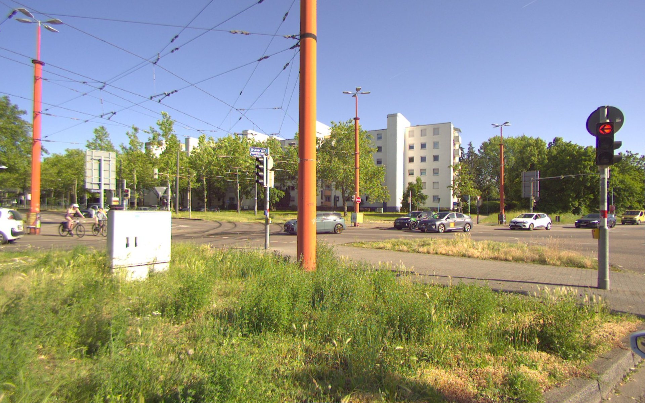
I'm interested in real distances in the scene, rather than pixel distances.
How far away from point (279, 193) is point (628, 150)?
74.8m

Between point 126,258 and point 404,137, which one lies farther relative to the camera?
point 404,137

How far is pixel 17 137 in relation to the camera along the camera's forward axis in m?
58.5

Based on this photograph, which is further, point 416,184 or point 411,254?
point 416,184

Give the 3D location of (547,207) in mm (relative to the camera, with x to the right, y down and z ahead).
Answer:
(38876, 510, 57759)

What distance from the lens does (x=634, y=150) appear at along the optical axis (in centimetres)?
6963

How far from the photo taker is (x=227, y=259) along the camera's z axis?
25.8 feet

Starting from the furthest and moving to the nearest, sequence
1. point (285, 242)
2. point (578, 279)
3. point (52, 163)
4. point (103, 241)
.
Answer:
point (52, 163), point (285, 242), point (578, 279), point (103, 241)

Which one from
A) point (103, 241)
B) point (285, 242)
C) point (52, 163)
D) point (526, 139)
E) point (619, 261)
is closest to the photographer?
point (103, 241)

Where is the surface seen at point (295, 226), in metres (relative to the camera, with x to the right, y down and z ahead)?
(-0.68, 0.50, 7.63)

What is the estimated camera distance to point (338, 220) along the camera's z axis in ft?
73.2

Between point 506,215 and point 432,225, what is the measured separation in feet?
119

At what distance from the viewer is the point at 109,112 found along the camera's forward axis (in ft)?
46.9

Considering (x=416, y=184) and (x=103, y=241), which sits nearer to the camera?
(x=103, y=241)

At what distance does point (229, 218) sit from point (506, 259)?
3333 cm

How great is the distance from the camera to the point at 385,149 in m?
75.9

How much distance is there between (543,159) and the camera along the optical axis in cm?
6000

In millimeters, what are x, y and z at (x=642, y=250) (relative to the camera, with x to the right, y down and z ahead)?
(11505, 1614, 11979)

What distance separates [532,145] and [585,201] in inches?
644

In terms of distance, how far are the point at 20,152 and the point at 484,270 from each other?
73183 millimetres

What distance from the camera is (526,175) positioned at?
137ft

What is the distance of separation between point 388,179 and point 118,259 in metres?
67.3

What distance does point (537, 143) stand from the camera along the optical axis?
7672cm
